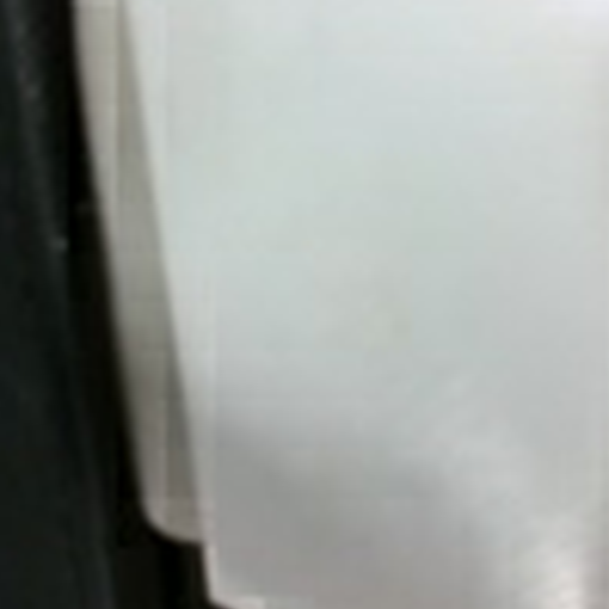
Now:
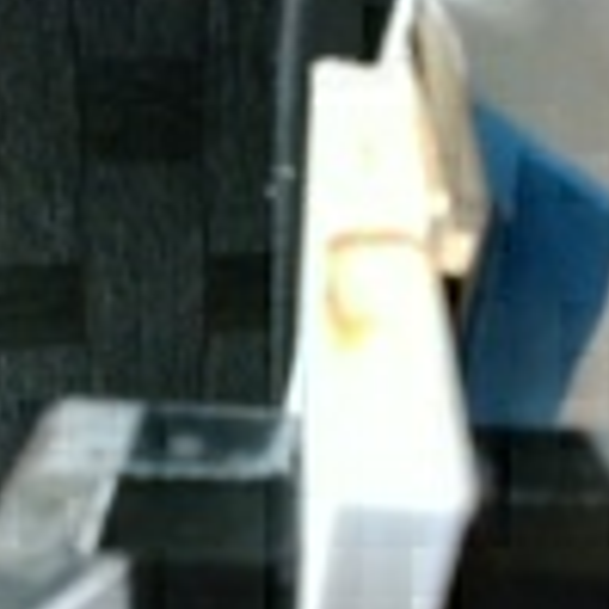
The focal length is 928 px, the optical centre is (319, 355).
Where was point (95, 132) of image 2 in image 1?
out of view
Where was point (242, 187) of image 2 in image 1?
out of view
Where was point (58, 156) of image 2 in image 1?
out of view
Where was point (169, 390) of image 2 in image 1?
out of view
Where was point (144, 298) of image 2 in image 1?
out of view
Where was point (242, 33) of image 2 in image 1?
out of view
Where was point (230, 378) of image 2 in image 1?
out of view
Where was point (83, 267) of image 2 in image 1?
out of view
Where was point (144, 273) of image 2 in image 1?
out of view
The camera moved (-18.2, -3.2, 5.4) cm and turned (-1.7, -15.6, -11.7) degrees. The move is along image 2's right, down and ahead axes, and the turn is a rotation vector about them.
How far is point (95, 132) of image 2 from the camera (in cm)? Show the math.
In image 1: out of view, so can't triangulate
Estimated depth: about 26.7 cm
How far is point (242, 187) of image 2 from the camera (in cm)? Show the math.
In image 1: out of view, so can't triangulate
Estimated depth: about 28.4 cm
